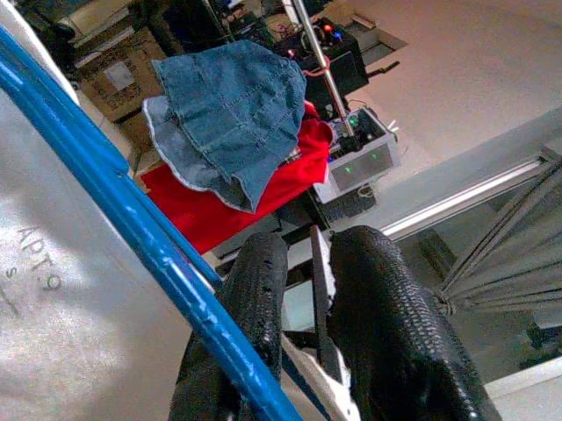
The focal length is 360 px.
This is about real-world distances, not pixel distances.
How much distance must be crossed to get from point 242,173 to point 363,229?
2.303 ft

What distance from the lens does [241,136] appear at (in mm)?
839

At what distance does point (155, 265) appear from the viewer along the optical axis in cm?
5.6

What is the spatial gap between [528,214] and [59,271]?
1638 mm

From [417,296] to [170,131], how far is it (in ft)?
2.867

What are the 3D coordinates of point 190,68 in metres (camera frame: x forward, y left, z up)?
(0.894, 0.232, 0.355)

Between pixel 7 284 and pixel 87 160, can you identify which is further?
pixel 7 284

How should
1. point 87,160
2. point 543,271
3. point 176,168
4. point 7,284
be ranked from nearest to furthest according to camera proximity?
point 87,160 < point 7,284 < point 176,168 < point 543,271

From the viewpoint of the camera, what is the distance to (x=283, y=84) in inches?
34.16

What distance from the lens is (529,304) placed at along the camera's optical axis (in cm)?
126.9

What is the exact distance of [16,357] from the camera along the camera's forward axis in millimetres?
117

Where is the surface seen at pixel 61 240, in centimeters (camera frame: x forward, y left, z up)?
(11.7, 7.3, -1.1)

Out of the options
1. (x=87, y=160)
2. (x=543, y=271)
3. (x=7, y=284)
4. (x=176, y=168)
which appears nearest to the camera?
(x=87, y=160)

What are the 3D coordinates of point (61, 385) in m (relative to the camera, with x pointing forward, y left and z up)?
(0.122, 0.076, -0.061)

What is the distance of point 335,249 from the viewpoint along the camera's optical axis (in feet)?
0.308

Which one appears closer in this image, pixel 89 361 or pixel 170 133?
pixel 89 361

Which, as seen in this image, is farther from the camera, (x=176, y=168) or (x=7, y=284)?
(x=176, y=168)

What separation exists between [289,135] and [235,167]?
15.0 centimetres

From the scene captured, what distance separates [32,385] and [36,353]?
16 mm

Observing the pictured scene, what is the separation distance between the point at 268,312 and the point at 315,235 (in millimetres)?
621

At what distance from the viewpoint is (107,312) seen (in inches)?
4.66

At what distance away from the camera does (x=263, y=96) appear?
867 mm

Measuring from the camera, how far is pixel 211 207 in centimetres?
89.3
